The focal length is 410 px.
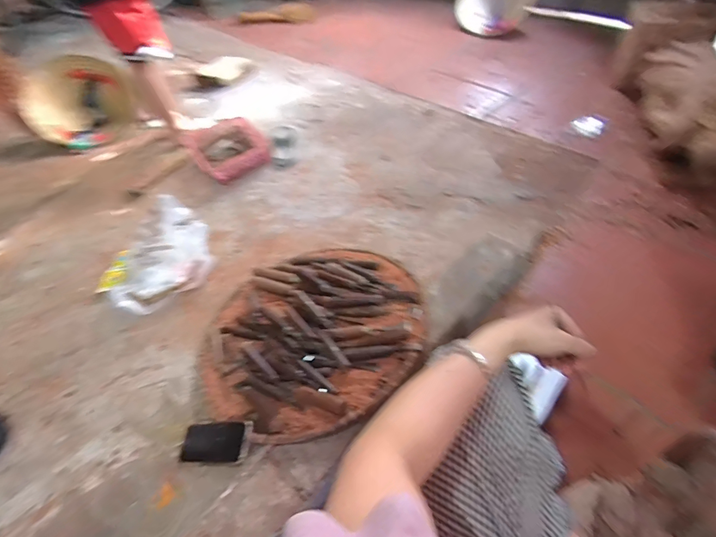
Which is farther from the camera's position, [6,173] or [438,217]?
[6,173]

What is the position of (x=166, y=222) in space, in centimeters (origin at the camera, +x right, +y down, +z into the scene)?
(-52.1, -12.4, 115.1)

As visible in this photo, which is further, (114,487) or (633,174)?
(633,174)

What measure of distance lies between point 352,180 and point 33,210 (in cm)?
117.9

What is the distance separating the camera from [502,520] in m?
0.429

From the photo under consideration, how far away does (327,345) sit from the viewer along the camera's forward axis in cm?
81.9

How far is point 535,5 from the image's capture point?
187.3 centimetres

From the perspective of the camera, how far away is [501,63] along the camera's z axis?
2.050m

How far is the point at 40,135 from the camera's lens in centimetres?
174.9

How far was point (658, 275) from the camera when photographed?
0.983 m

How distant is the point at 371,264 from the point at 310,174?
0.531m

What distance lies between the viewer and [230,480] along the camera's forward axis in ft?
2.313

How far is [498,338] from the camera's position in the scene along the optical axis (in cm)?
43.7

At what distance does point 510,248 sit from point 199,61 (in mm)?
2141

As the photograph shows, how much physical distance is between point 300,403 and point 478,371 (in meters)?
0.437

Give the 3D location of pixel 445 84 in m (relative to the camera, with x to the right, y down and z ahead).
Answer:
(0.407, -0.844, 1.846)

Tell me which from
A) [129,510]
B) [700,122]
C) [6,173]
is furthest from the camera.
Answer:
[6,173]

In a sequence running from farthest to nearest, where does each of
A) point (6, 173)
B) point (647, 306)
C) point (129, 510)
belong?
point (6, 173) > point (647, 306) > point (129, 510)

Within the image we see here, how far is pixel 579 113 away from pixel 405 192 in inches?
30.25

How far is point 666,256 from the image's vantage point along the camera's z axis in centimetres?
101.5

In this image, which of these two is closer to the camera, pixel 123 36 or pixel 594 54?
pixel 123 36

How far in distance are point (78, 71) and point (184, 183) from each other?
804 millimetres

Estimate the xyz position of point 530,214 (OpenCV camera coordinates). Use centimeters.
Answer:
(50.4, -15.6, 115.3)
